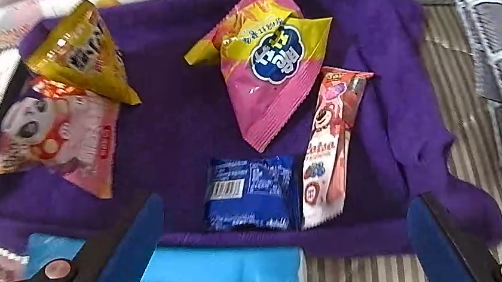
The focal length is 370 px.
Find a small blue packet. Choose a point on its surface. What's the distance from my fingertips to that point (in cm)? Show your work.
Where the fingertips would meet: at (288, 199), depth ≈ 12.9 cm
Small blue packet: at (251, 193), depth ≈ 20.8 cm
Forward = object depth − fingertip depth = 20.8 − 12.9 = 7.9 cm
Right of the fingertips ≈ -2.0 cm
Down from the fingertips ≈ 1.9 cm
Straight-line distance = √(forward² + right² + down²) = √(7.9² + (-2.0)² + 1.9²) = 8.4 cm
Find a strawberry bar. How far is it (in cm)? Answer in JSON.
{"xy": [331, 134], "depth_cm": 21.8}
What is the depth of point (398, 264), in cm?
19.6
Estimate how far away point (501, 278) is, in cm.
6.6
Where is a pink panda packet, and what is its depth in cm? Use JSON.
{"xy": [57, 134], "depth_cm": 21.6}
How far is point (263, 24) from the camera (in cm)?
23.2
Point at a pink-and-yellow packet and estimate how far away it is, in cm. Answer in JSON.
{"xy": [271, 63], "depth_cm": 23.2}
